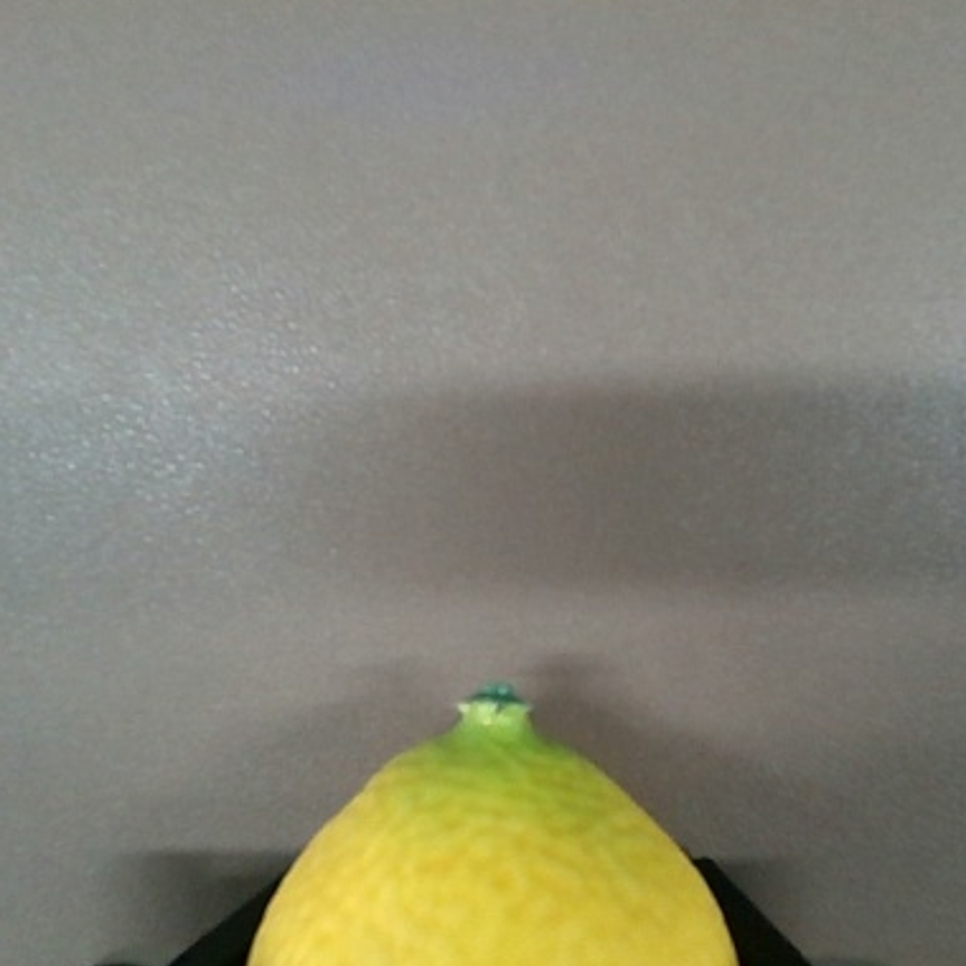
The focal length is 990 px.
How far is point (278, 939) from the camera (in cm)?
10.5
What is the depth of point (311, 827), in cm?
14.5
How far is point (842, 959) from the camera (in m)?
0.151
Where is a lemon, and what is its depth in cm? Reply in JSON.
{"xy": [496, 957], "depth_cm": 9.7}
